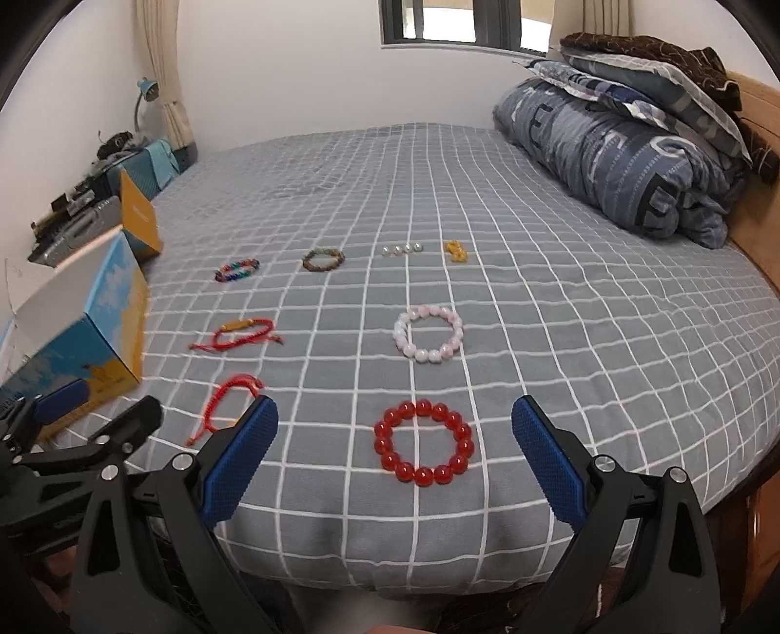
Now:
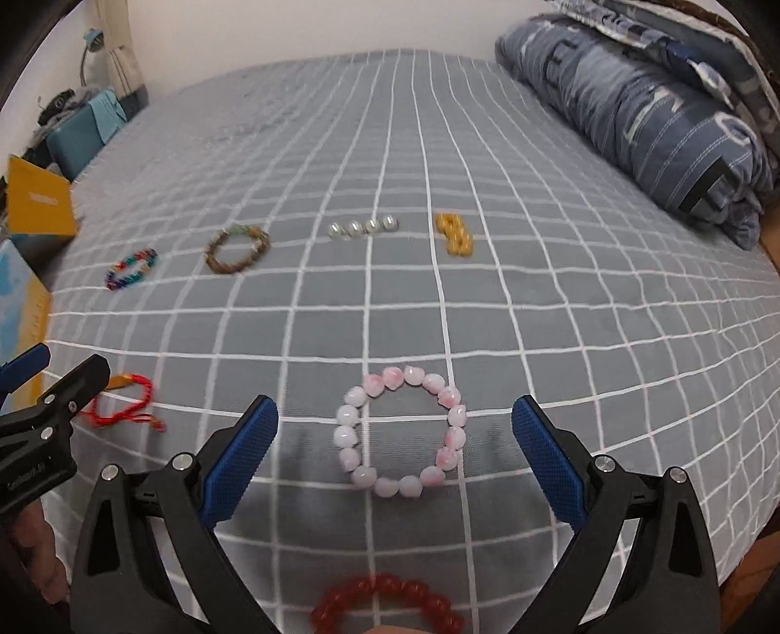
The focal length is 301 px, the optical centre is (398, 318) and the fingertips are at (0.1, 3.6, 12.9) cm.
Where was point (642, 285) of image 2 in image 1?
[583, 271]
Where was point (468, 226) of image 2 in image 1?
[464, 247]
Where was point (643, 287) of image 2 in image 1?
[585, 272]
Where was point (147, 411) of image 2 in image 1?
[268, 336]
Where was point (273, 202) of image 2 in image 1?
[342, 237]
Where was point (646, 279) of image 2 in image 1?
[587, 267]
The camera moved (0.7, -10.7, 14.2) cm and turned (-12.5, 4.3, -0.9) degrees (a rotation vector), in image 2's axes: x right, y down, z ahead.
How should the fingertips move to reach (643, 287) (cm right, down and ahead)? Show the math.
Match in image 1: (585, 272)
Lens distortion: large, but it has little effect on this depth
With the camera's turn undone = (585, 272) rotated by (12.5, -4.3, 0.9) degrees = (566, 208)
Parallax in y = 208 - 287 = -79 px
Pixels from centre = 208 - 318 = -110 px
Depth = (focal length × move down - pixels from centre × move ahead) / parallax = (301 × (-10.7) - (-110) × 14.2) / (-79) = (-3220.7 - (-1562)) / (-79) = -1658.7 / (-79) = 21.0 cm
Right of the camera ≈ 22.8 cm
Down from the camera ≈ -2.9 cm
Offset = (right, down, depth) - fingertips = (22.8, -2.9, 21.0) - (0.1, 3.6, 12.9) = (22.7, -6.5, 8.1) cm
Between the fingers? no
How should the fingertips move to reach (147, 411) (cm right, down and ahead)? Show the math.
Match in image 1: (268, 336)
Lens distortion: too large to triangulate
Depth by eye ≈ 13.9 cm
Right of the camera ≈ -16.5 cm
Down from the camera ≈ 6.2 cm
Offset = (right, down, depth) - fingertips = (-16.5, 6.2, 13.9) - (0.1, 3.6, 12.9) = (-16.6, 2.6, 1.0) cm
Between the fingers? no
